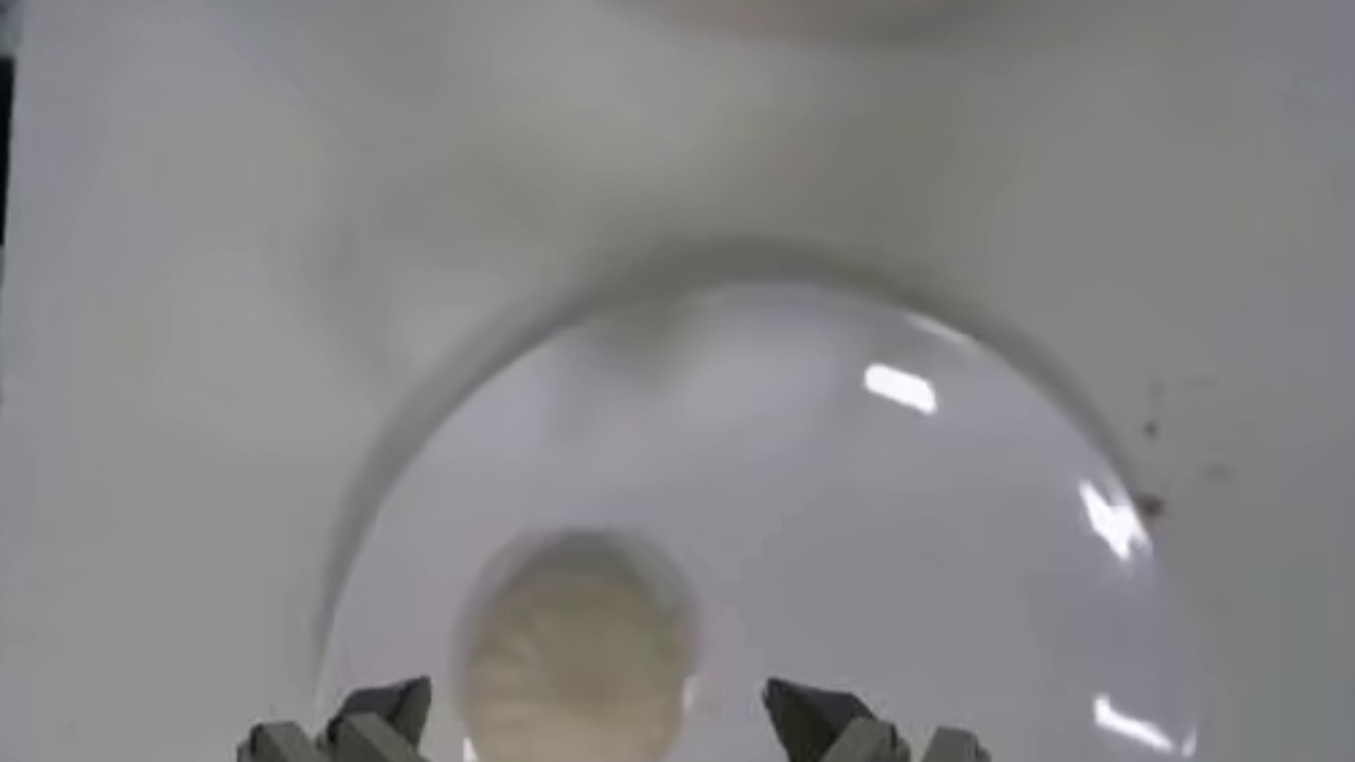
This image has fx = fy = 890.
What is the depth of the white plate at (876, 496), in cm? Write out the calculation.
Actual span ~ 29.5 cm
Edges: (424, 443), (1197, 731)
Apparent span = sqrt((1197 - 424)**2 + (731 - 443)**2) = 825 px
Depth = focal length * actual span / apparent span = 890 * 29.5 / 825 = 31.8 cm
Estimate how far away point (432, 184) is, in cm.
32.7
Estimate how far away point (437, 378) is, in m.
0.325
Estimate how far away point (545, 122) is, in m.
0.328
